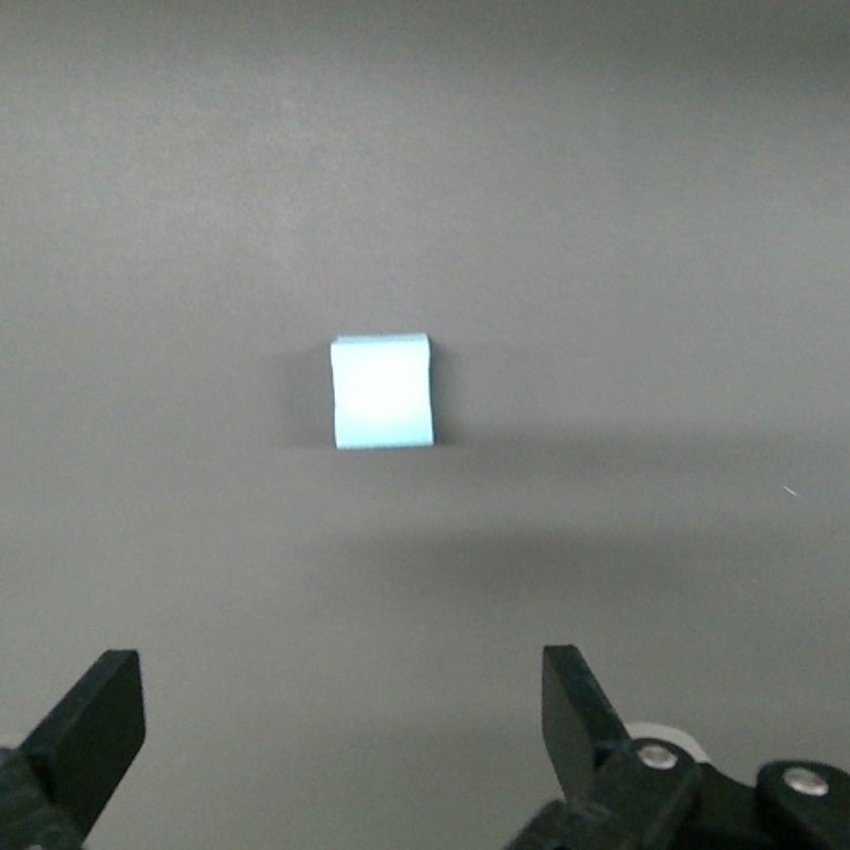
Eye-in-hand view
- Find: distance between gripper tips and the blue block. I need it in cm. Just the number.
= 26
